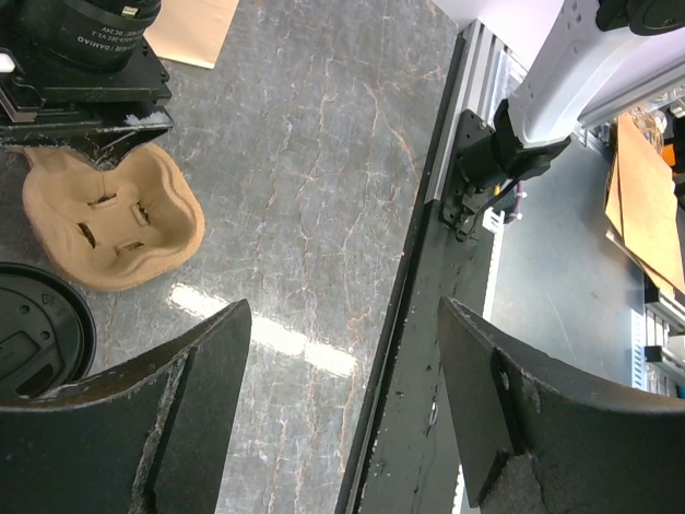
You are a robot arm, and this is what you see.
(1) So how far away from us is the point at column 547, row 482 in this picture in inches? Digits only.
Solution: 2.7
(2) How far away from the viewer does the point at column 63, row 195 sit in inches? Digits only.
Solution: 12.2
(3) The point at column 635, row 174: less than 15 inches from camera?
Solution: no
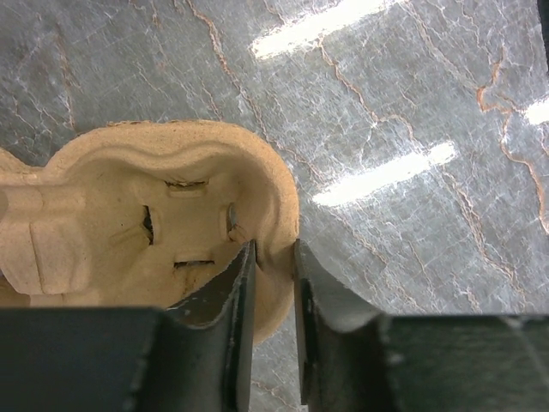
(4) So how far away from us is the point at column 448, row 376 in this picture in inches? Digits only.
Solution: 1.2
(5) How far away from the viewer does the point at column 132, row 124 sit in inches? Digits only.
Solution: 5.5
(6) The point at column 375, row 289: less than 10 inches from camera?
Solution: yes
